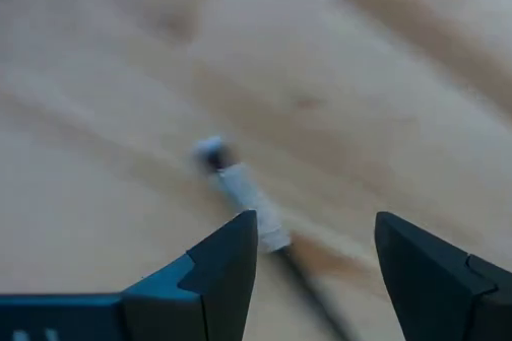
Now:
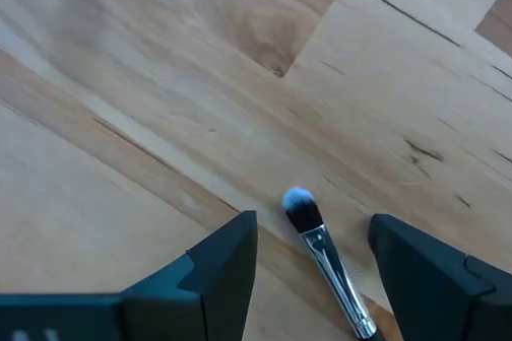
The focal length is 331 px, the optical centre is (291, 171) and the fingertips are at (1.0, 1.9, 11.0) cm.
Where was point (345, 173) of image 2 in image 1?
[247, 120]
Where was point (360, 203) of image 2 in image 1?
[261, 142]
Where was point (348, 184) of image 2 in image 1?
[251, 130]
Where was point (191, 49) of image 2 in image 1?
[98, 21]
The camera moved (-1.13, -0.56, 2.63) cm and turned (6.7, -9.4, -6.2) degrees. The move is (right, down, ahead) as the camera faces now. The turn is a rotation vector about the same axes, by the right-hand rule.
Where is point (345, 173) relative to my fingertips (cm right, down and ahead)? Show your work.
Match in image 1: (247, 120)
Lens distortion: small
Corrected for the turn = (247, 120) rotated by (-6.7, 9.4, 6.2) degrees = (305, 158)
Parallax in x = 305 − 345 = -40 px
Pixels from centre = 305 − 291 = 14 px
Depth = (focal length × move right − pixels from centre × move ahead) ÷ parallax = (331 × (-1.13) − 14 × 2.63) ÷ (-40) = (-374.03 − 36.82) ÷ (-40) = -410.85 ÷ (-40) = 10.3 cm
Right of the camera = (x − centre x) × depth ÷ focal length = (345 − 291) × 10.3 ÷ 331 = 1.7 cm
Down from the camera = (y − centre y) × depth ÷ focal length = (173 − 171) × 10.3 ÷ 331 = 0.1 cm
From the fingertips = (right, down, depth) − fingertips = (1.7, 0.1, 10.3) − (1.0, 1.9, 11.0) = (0.7, -1.8, -0.7) cm
Between the fingers? no
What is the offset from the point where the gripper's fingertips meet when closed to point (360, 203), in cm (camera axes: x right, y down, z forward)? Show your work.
Match in image 1: (261, 142)
Lens distortion: small
Corrected for the turn = (261, 142) rotated by (-6.7, 9.4, 6.2) degrees = (317, 181)
Parallax in x = 317 − 360 = -43 px
Pixels from centre = 317 − 291 = 26 px
Depth = (focal length × move right − pixels from centre × move ahead) ÷ parallax = (331 × (-1.13) − 26 × 2.63) ÷ (-43) = (-374.03 − 68.38) ÷ (-43) = -442.41 ÷ (-43) = 10.3 cm
Right of the camera = (x − centre x) × depth ÷ focal length = (360 − 291) × 10.3 ÷ 331 = 2.1 cm
Down from the camera = (y − centre y) × depth ÷ focal length = (203 − 171) × 10.3 ÷ 331 = 1.0 cm
From the fingertips = (right, down, depth) − fingertips = (2.1, 1.0, 10.3) − (1.0, 1.9, 11.0) = (1.1, -0.9, -0.7) cm
Between the fingers? maybe
